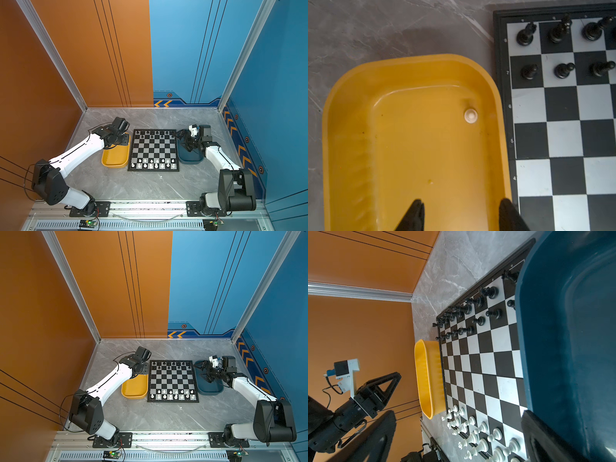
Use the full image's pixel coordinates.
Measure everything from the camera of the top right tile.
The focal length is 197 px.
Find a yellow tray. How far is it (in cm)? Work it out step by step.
Pixel: (326, 139)
Endpoints: (323, 169), (508, 165)
Size in pixels = sqrt((508 - 323)^2 + (169 - 165)^2) = 185 px
Physical size ≈ 16.2 cm
Distance = focal length * physical size / size in pixels = 197 * 16.2 / 185 = 17.3 cm
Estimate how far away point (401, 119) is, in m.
0.238
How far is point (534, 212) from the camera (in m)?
0.206
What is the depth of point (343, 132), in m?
0.197
